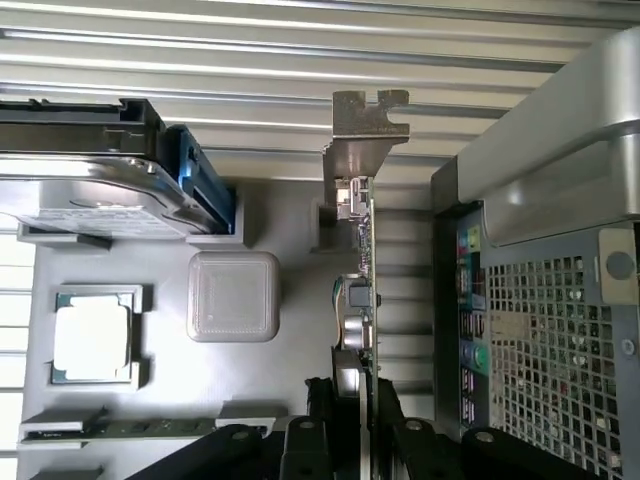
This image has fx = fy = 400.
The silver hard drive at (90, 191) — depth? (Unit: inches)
Around 5.4 in

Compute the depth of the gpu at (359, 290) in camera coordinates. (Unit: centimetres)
Around 14.2 cm

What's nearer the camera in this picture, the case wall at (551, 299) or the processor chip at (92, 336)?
The case wall

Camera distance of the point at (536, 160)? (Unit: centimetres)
Around 15.4 cm

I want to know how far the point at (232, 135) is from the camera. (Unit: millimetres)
Around 280 mm

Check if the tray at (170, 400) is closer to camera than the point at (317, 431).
No

